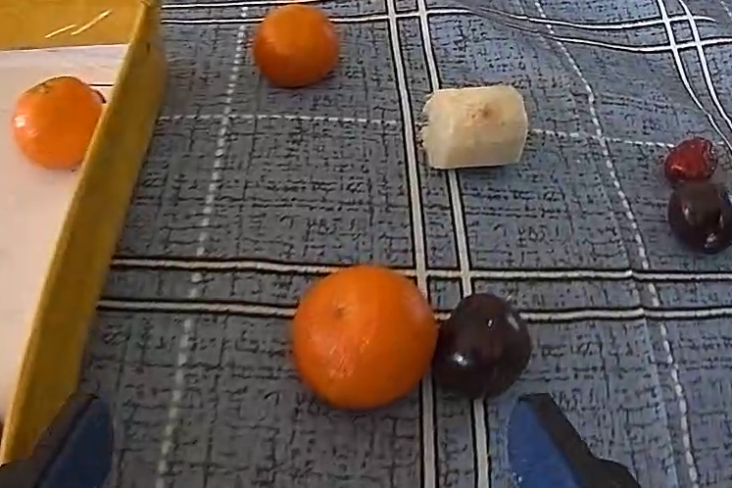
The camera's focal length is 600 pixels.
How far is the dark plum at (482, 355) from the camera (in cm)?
16.0
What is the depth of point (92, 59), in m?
0.24
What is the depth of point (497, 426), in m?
0.16
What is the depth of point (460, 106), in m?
0.20
